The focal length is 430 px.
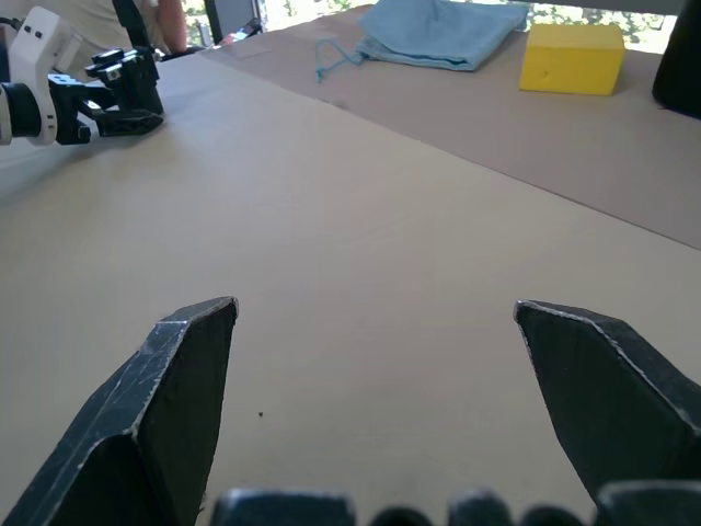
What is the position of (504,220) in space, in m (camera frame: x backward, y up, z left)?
(-0.294, 0.026, -0.106)

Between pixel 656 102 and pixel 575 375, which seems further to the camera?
pixel 656 102

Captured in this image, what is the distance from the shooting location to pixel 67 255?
12.47 inches

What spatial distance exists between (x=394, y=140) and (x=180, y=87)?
343mm

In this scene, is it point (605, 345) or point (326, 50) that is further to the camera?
point (326, 50)

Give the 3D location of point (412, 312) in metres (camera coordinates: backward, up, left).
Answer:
(-0.241, -0.031, -0.035)

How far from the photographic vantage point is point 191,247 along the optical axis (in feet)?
1.010

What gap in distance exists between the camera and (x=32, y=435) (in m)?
0.209

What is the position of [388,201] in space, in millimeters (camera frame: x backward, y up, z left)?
(-326, 44, -29)

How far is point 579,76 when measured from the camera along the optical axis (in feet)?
1.378

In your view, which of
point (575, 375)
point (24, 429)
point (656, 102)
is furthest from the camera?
point (656, 102)

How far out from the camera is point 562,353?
0.085 meters

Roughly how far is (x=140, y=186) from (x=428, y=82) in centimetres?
33.4

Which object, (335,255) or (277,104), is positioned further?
(277,104)

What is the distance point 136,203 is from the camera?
36.2 cm

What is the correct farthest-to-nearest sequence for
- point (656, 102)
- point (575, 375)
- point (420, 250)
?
point (656, 102) → point (420, 250) → point (575, 375)

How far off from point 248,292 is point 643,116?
1.270 feet

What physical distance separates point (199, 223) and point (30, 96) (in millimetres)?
227

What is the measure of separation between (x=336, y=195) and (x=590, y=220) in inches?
7.18

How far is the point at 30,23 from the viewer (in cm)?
39.2

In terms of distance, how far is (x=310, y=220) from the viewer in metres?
0.316

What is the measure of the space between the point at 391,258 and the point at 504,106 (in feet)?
0.814

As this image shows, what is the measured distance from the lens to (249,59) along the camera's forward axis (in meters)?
0.633
